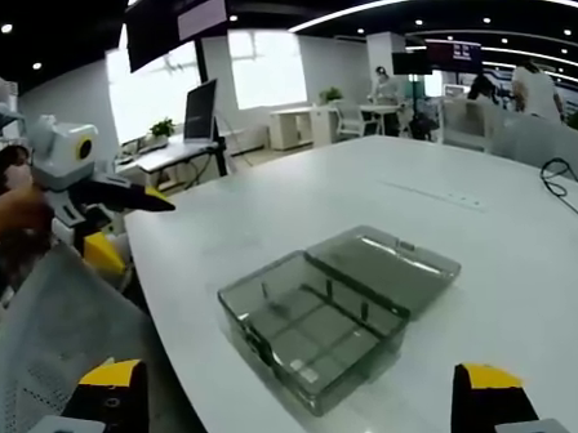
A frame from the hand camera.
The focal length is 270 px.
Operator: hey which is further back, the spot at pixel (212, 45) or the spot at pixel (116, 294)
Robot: spot at pixel (212, 45)
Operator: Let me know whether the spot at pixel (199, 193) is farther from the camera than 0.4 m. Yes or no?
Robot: yes
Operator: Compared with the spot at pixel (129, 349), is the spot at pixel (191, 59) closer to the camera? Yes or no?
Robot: no
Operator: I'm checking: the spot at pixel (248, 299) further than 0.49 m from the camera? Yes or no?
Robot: no
